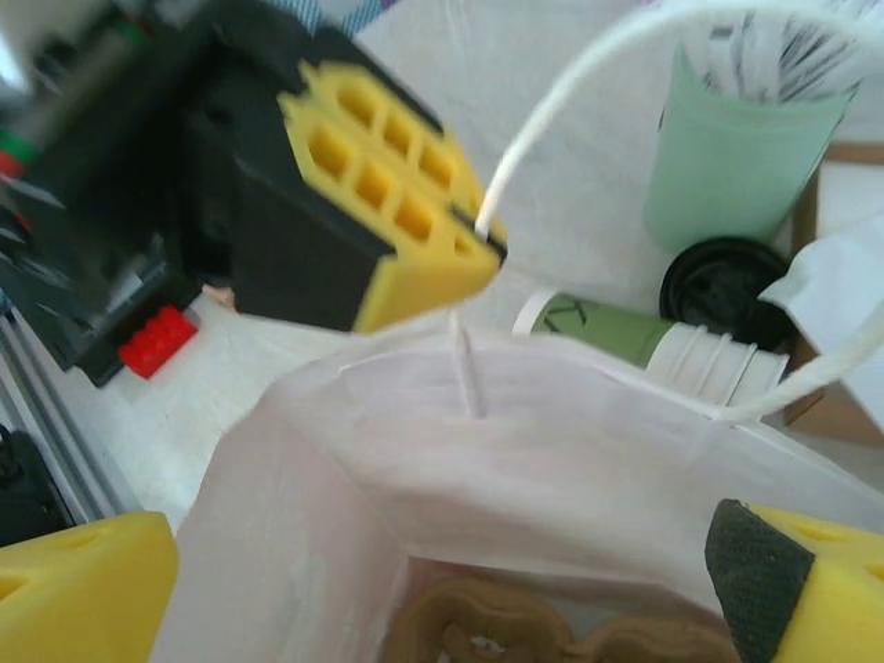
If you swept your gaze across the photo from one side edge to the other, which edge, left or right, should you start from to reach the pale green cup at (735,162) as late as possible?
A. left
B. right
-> A
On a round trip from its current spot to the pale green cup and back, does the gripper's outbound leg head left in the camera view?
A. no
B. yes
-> A
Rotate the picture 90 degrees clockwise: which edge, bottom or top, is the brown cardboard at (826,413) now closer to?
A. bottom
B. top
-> A
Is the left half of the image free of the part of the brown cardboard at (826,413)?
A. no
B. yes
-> B
